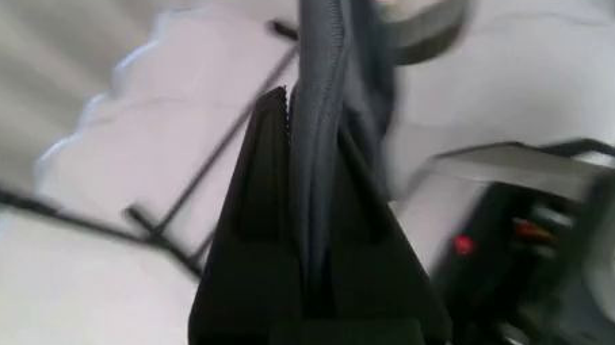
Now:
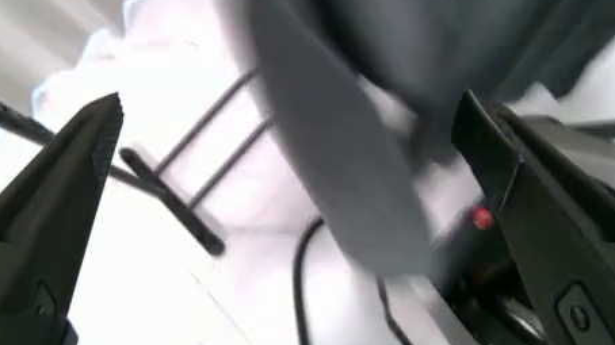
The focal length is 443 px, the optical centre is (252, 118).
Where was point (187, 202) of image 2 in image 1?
[189, 256]
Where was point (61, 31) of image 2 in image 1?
[59, 103]
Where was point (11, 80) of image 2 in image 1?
[15, 153]
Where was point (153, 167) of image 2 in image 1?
[157, 223]
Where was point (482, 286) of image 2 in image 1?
[478, 306]
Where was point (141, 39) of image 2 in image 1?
[135, 101]
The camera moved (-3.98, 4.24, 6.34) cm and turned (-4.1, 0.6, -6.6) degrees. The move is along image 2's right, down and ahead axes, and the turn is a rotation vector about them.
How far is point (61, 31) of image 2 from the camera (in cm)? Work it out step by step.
In image 1: (59, 103)
Lens distortion: small
Without the rotation = (59, 103) rotated by (4.1, -0.6, 6.6) degrees = (57, 48)
Parallax in y = 48 - 31 = 17 px
Pixels from centre = 48 - 118 = -70 px
Depth = (focal length * move down - pixels from centre * move ahead) / parallax = (443 * 4.24 - (-70) * 6.34) / 17 = (1878.32 - (-443.8)) / 17 = 2322.12 / 17 = 136.6 cm
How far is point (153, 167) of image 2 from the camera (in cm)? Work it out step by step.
In image 1: (157, 223)
Lens distortion: small
Without the rotation = (157, 223) rotated by (4.1, -0.6, 6.6) degrees = (144, 179)
Parallax in y = 179 - 167 = 12 px
Pixels from centre = 179 - 118 = 61 px
Depth = (focal length * move down - pixels from centre * move ahead) / parallax = (443 * 4.24 - 61 * 6.34) / 12 = (1878.32 - 386.74) / 12 = 1491.58 / 12 = 124.3 cm
